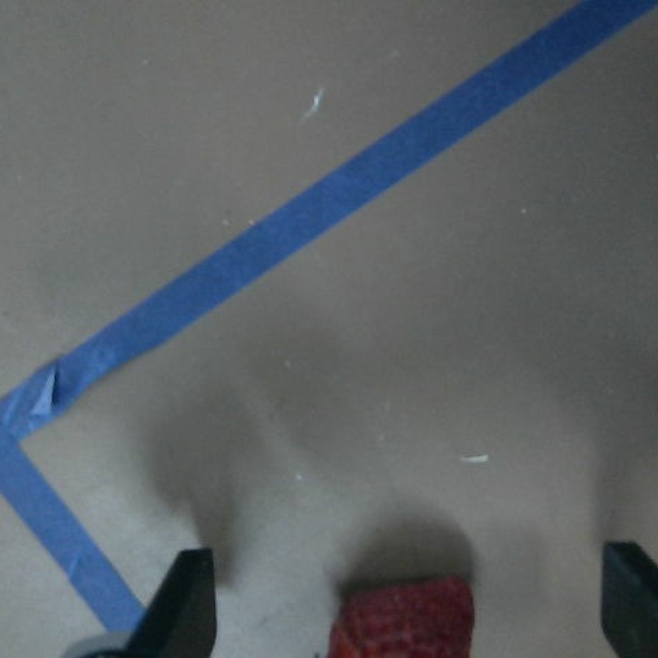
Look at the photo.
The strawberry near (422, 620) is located 0.03m from the end effector's fingertips.
